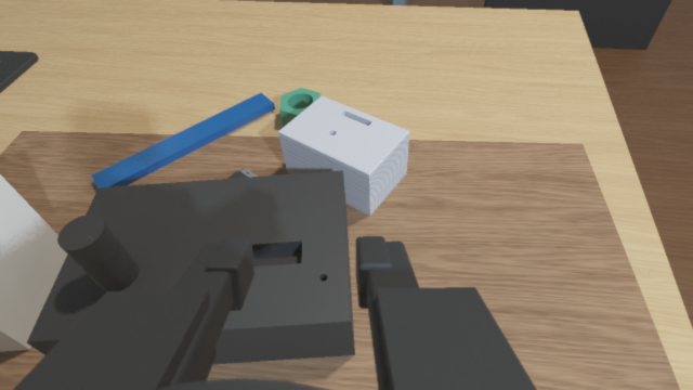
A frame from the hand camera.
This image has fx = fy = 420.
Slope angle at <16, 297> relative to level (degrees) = 90
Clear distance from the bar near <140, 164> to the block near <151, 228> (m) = 0.046
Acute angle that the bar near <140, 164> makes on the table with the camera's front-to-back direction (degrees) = 54
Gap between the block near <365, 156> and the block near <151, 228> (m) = 0.008
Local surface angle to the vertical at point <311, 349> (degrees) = 0
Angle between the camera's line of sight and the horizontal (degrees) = 49
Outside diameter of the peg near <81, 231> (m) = 0.023
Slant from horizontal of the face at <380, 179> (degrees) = 90
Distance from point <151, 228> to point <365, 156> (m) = 0.150
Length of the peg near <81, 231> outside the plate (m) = 0.043
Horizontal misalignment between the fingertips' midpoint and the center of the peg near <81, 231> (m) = 0.138
